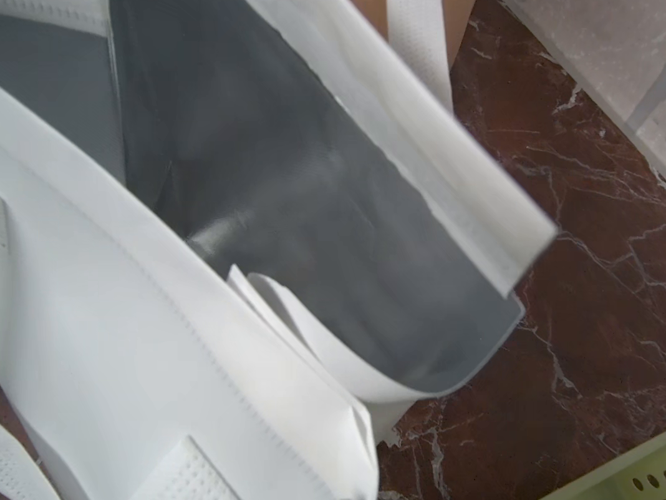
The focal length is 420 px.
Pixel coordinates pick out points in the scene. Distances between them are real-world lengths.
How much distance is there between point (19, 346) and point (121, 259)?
8.1 centimetres

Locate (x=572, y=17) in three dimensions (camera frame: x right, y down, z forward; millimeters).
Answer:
(310, -278, 538)

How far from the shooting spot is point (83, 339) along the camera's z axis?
0.437 ft

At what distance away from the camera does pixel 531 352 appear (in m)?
0.338

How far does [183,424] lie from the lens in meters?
0.119

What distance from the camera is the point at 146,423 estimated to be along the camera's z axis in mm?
127

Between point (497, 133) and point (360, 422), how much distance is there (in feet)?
1.467

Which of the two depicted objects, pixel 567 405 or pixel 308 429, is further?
pixel 567 405

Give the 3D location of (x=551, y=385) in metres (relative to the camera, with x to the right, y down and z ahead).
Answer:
(0.178, 0.103, 0.323)

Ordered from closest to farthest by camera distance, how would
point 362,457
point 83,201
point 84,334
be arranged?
point 362,457
point 83,201
point 84,334

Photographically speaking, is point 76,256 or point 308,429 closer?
point 308,429

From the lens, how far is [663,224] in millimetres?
396

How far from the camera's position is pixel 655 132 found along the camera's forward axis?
1.512 feet

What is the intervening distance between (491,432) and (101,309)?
28.6 centimetres

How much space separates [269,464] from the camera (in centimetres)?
10.4

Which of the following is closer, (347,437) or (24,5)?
(347,437)

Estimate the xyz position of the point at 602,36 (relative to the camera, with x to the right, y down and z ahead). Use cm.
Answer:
(32.8, -24.0, 50.2)

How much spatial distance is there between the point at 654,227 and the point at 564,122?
14.9 cm

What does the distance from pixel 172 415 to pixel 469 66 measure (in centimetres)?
53.1

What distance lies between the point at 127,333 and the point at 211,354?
0.096ft

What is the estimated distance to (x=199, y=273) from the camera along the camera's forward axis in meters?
0.104

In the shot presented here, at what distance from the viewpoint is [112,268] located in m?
0.115

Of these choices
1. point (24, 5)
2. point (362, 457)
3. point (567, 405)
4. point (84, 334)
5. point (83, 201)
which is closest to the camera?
point (362, 457)
